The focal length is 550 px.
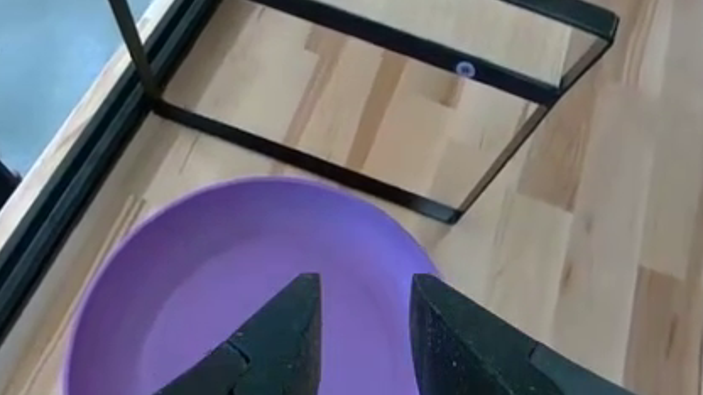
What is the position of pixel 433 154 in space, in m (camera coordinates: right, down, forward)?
(0.053, -0.028, 0.361)

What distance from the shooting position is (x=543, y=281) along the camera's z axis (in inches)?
13.01

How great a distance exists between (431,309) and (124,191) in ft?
0.911

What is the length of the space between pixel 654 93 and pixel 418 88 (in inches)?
6.89

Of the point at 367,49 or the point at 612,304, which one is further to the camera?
the point at 367,49

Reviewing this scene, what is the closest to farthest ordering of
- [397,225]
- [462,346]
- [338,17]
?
[462,346] < [338,17] < [397,225]

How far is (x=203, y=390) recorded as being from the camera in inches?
2.37

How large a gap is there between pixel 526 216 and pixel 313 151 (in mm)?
140

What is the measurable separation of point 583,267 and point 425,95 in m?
0.151

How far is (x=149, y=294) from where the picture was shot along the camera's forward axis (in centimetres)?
28.7

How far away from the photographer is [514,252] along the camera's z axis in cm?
33.7

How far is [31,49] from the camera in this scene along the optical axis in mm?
1362

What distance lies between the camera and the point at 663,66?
16.53 inches

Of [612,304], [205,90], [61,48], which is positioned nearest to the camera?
[612,304]

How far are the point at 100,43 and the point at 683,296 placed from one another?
1431 mm

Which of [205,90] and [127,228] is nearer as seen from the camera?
[127,228]

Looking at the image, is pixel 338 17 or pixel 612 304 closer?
pixel 338 17

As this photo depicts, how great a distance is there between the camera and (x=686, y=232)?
1.174ft

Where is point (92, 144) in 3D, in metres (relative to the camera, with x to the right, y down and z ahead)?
(-0.154, -0.032, 0.317)

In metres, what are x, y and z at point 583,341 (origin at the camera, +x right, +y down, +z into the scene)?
(0.132, 0.082, 0.317)

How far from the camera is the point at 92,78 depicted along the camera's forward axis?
133.5 centimetres

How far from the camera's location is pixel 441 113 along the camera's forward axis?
0.376 m
